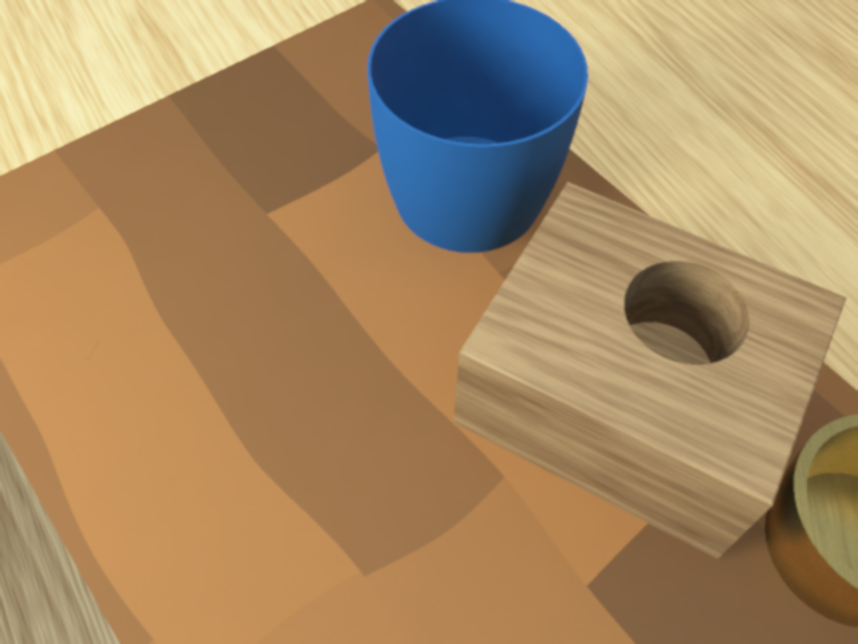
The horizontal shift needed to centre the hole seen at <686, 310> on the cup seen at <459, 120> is 0.098 metres.
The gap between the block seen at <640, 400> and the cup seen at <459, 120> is 0.009 metres.
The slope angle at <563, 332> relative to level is 0 deg.
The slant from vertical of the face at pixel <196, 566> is 90 deg.
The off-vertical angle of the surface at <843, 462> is 8 deg.
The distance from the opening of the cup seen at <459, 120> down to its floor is 0.058 metres.
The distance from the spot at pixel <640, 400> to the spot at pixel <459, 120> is 0.148 metres.
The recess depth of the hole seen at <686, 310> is 0.033 metres.
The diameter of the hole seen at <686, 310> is 0.035 metres.
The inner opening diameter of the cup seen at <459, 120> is 0.067 metres.
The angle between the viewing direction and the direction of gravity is 32 deg.
